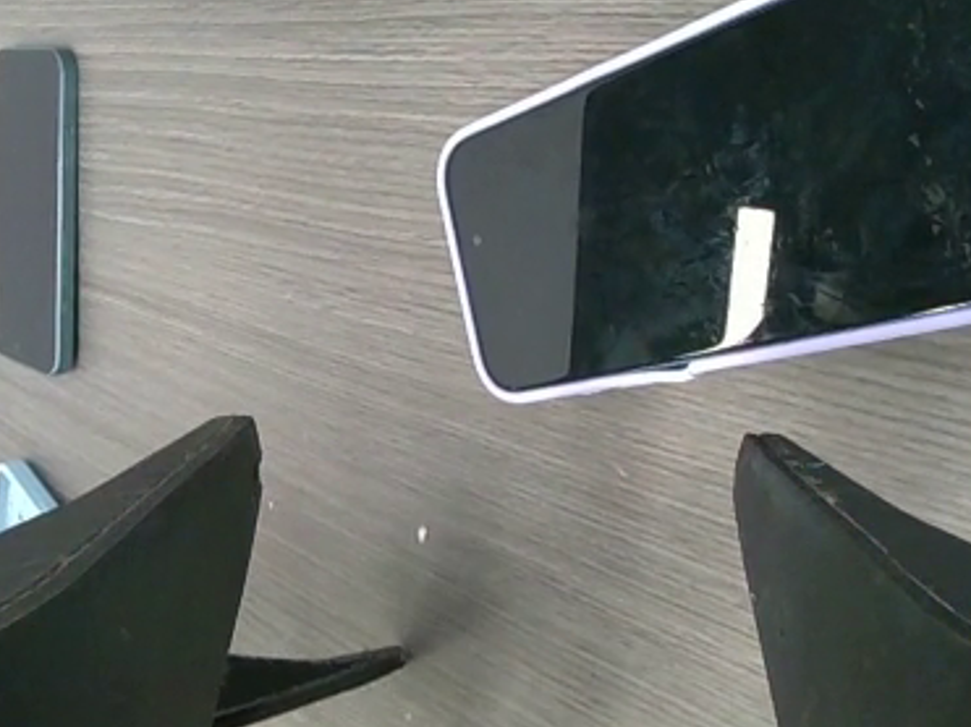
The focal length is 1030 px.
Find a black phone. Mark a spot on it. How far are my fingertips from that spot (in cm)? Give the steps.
Where the fingertips would meet: pixel (492, 457), depth ≈ 14.9 cm
Black phone: pixel (32, 79), depth ≈ 45.1 cm
Forward = object depth - fingertip depth = 45.1 - 14.9 = 30.2 cm
Right of the fingertips ≈ -20.9 cm
Down from the fingertips ≈ -13.1 cm
Distance = √(forward² + right² + down²) = √(30.2² + (-20.9)² + (-13.1)²) = 39.0 cm
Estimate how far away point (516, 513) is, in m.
0.290
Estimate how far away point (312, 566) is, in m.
0.357
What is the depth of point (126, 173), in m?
0.420
